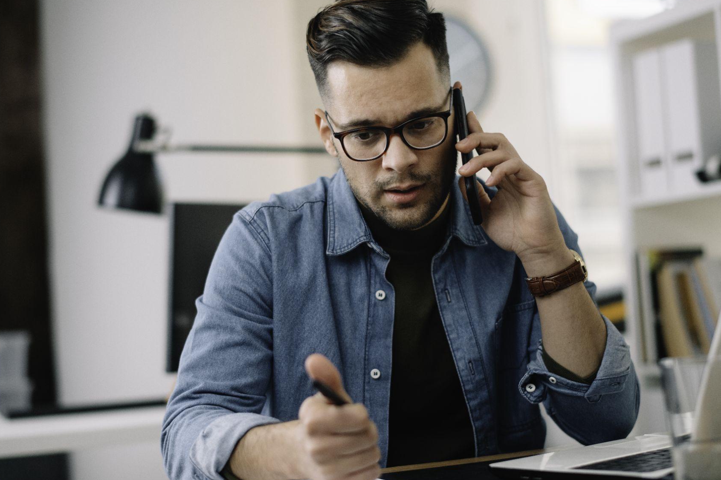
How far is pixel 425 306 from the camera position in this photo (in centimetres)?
133

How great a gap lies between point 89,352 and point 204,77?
1306 mm

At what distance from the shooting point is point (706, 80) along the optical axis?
2.19m

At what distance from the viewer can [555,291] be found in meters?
1.19

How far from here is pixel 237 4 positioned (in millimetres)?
3725

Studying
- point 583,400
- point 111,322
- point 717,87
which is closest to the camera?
point 583,400

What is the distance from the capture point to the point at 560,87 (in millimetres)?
4111

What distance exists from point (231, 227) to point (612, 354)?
0.61 m

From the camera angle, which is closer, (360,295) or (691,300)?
(360,295)

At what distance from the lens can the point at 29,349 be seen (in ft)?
13.5

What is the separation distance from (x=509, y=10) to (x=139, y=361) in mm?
2368

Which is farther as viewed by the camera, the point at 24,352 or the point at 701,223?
the point at 24,352

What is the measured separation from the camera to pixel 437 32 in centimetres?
133

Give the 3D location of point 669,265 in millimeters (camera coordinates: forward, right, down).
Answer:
(2277, 851, 69)

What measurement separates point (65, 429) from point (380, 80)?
1.28 m

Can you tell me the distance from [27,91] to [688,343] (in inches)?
133

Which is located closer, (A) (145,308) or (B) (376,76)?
(B) (376,76)

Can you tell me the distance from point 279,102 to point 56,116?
97cm

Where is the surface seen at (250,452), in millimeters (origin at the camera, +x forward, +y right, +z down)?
(897, -119, 231)

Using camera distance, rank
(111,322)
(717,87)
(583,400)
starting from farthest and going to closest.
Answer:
(111,322), (717,87), (583,400)

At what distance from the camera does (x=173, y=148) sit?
2270 mm

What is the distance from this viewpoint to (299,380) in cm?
125

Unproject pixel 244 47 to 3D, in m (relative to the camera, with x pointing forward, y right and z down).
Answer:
(3.72, -0.52, -0.86)
